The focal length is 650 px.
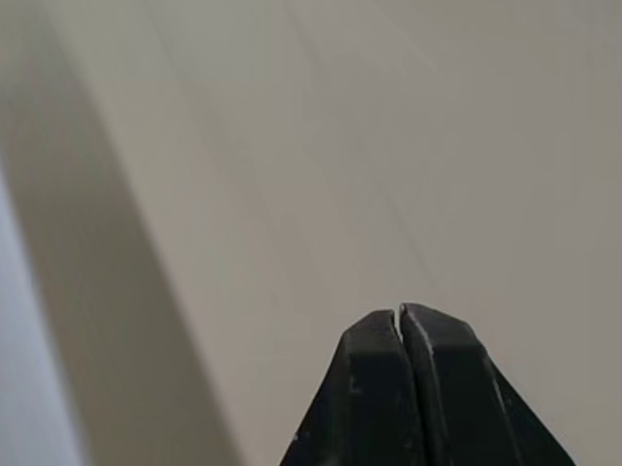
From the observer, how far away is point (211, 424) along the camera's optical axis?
0.187m

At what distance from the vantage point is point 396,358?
2.96 inches

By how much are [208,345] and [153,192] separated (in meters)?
0.061

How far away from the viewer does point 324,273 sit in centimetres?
22.0

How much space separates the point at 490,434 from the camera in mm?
64

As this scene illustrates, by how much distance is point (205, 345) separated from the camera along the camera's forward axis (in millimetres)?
201

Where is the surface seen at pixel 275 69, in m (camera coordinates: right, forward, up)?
(-0.014, 0.266, 0.066)

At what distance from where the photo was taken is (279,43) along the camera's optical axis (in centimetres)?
27.4

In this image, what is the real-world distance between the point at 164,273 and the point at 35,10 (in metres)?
0.134

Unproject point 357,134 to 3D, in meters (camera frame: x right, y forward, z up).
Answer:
(0.018, 0.253, 0.038)

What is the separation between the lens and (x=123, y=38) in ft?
0.873

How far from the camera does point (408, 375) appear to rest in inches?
2.86

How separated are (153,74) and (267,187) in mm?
69

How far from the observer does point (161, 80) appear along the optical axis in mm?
256

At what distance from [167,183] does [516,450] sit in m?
0.188

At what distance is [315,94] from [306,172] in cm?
3.9

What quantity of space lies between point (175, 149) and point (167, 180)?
0.56 inches

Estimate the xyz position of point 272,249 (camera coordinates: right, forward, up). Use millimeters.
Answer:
(-13, 223, -6)
